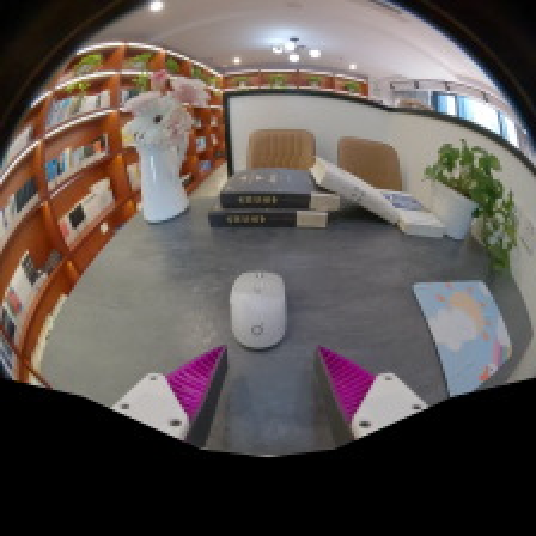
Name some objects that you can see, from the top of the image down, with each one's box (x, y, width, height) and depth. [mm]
brown chair: [246, 129, 70, 41]; 1126 mm
brown chair: [337, 136, 65, 55]; 911 mm
white vase: [136, 146, 53, 77]; 426 mm
white book: [311, 156, 89, 69]; 362 mm
black book: [220, 168, 120, 43]; 396 mm
black book: [208, 203, 120, 24]; 400 mm
white computer mouse: [230, 270, 57, 79]; 218 mm

